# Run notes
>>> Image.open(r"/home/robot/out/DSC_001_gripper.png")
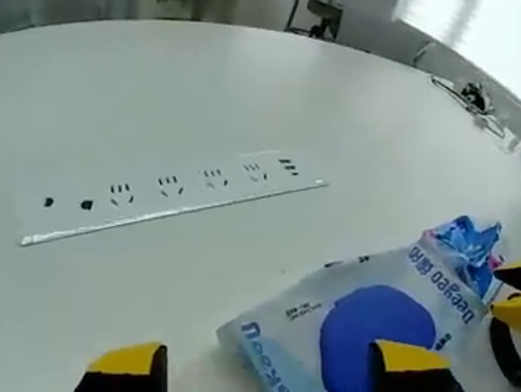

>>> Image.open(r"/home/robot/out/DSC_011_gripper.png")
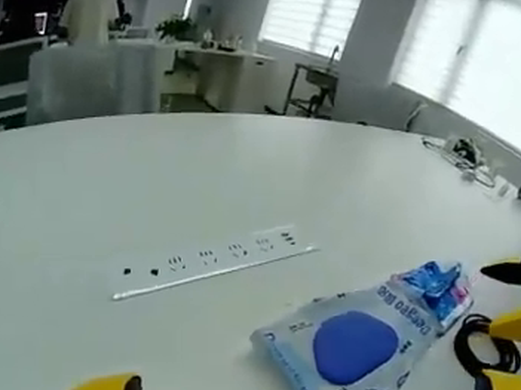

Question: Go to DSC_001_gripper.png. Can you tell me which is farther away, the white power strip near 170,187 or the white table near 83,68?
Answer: The white table.

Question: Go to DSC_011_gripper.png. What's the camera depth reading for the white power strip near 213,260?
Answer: 38.1 cm.

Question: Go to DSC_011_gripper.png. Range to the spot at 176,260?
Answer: 36.6 cm.

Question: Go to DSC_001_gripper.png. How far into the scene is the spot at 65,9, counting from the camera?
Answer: 153.0 cm.

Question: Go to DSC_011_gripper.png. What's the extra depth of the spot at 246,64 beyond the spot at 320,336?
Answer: 282.1 cm.

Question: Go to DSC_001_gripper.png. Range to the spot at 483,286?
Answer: 26.2 cm.

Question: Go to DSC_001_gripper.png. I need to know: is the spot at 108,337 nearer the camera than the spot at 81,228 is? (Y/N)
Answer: Y.

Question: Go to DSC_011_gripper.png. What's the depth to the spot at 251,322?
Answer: 30.9 cm.

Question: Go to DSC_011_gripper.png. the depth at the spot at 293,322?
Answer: 29.9 cm.

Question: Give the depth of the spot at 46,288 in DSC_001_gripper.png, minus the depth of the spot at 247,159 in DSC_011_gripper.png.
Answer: -50.9 cm.

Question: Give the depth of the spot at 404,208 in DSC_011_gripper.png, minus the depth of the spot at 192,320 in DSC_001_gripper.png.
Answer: 46.4 cm.

